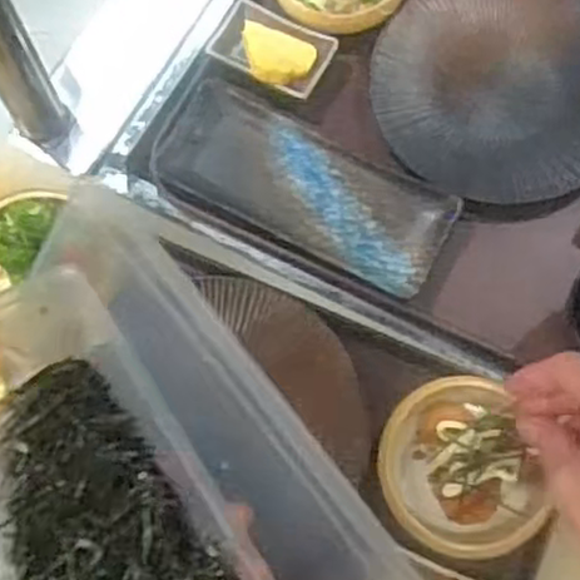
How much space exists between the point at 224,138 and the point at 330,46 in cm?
10.8

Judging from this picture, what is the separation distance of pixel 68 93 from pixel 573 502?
19.02 inches

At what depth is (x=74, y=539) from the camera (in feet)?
1.315

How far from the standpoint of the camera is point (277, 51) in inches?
26.53

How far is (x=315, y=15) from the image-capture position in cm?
68.7

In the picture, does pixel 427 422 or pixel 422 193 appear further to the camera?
pixel 422 193

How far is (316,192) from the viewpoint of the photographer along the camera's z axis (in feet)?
2.162

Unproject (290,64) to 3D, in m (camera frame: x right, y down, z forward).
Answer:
(0.000, -0.169, 0.668)

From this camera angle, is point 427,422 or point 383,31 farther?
point 383,31

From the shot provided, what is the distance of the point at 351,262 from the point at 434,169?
0.305 ft

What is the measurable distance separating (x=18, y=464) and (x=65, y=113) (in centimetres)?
32.7

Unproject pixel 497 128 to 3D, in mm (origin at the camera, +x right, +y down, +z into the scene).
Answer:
(156, -121, 668)

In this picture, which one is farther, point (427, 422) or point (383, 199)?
point (383, 199)

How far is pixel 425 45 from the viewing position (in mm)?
669

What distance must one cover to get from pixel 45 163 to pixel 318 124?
20.9 centimetres

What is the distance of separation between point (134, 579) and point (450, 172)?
15.16 inches

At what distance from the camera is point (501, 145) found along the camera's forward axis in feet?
2.186

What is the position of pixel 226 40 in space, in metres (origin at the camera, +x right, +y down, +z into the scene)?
(-0.050, -0.194, 0.692)

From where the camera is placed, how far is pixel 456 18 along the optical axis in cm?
67.8

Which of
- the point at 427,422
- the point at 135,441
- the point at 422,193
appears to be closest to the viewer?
the point at 135,441

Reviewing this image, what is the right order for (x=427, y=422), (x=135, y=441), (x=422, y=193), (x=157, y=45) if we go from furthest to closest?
1. (x=157, y=45)
2. (x=422, y=193)
3. (x=427, y=422)
4. (x=135, y=441)

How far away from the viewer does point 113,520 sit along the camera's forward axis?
403 mm

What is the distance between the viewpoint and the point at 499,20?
67.9 cm
